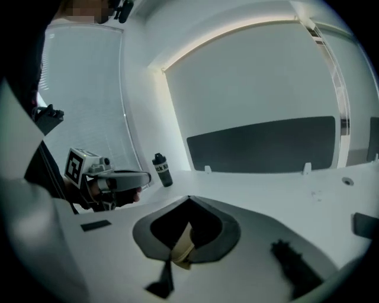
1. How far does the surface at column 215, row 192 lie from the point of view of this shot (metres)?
0.371
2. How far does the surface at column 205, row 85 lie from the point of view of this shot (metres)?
0.539
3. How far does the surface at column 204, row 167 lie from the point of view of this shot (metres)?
0.559
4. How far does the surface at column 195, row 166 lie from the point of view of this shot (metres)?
0.601
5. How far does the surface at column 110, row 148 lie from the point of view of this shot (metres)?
0.442
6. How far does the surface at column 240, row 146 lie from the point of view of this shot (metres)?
0.392
